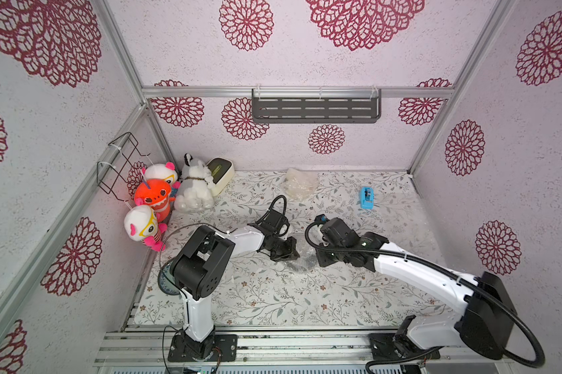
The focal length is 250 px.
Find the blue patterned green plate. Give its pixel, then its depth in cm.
(168, 282), 50.8 cm
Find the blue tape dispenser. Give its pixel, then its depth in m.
(367, 194), 1.098 m
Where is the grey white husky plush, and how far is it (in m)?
(197, 181), 1.025 m
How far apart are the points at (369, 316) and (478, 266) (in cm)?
43.0
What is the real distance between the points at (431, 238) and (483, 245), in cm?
17.5
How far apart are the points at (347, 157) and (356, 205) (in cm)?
26.7
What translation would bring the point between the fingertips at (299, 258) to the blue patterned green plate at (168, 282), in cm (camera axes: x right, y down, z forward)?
-29.4, -5.8, -42.1
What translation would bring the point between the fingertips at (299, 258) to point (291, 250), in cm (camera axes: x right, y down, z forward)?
-3.4, -5.0, -9.2
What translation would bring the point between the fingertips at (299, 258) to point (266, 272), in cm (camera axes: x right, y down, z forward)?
-12.2, 4.8, -1.1
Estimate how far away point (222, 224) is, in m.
1.050
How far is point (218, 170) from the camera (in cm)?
116.9
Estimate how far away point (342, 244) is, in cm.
61.8
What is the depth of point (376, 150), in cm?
120.3
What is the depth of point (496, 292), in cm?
42.9
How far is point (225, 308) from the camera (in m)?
0.834
